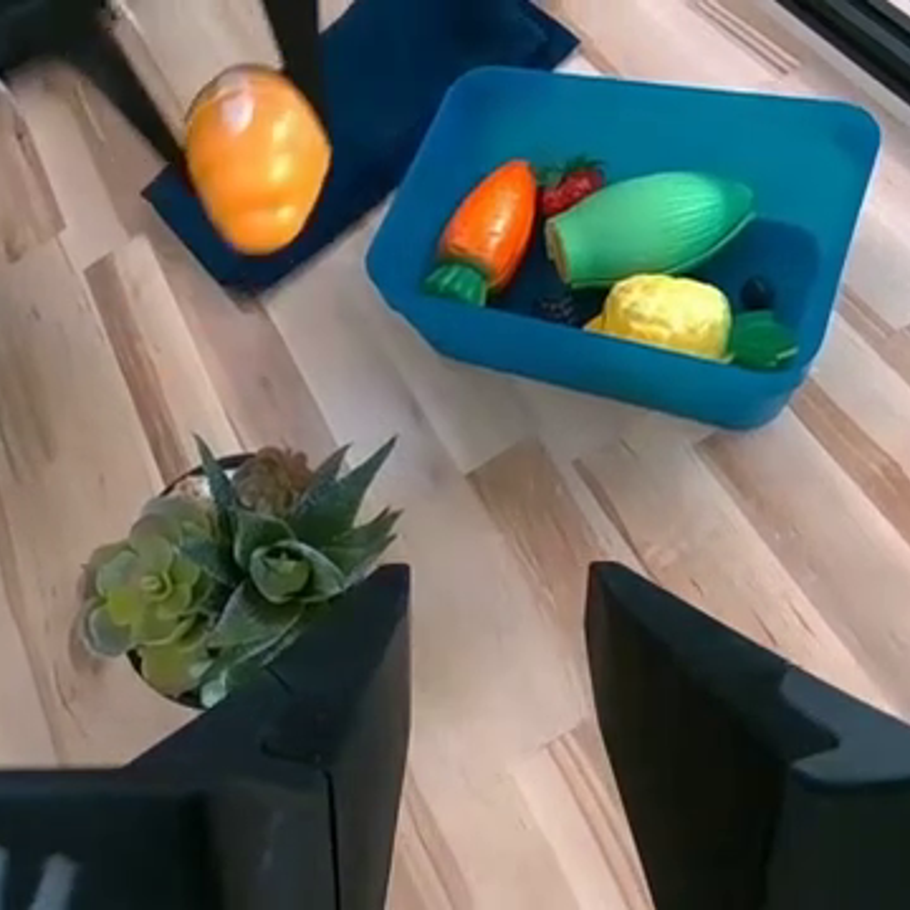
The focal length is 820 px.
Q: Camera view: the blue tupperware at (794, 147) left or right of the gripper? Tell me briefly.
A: Should be right.
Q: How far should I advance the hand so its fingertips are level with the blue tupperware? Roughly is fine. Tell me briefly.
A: About 27 centimetres along the axis.
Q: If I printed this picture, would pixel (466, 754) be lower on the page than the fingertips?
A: Yes.
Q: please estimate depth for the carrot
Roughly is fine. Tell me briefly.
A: Roughly 39 centimetres from the viewpoint.
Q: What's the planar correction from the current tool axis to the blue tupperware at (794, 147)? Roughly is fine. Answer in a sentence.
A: Move 14 centimetres to the right and 6 centimetres up.
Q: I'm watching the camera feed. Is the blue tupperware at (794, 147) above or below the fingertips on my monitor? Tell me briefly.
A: The blue tupperware at (794, 147) appears above the fingertips in the image.
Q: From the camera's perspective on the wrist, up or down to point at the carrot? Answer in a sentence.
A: Go up.
